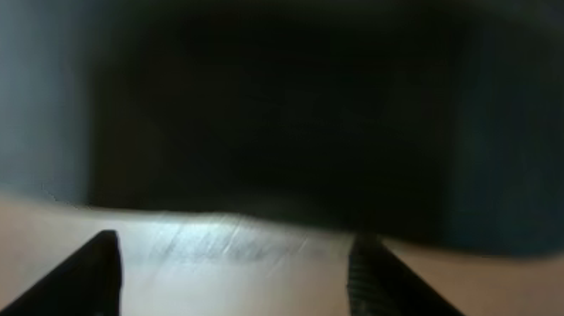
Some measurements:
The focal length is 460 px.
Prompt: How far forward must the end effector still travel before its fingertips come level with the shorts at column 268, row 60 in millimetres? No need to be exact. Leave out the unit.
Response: 34

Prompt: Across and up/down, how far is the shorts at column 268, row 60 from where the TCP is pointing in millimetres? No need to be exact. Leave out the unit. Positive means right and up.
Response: [8, 33]

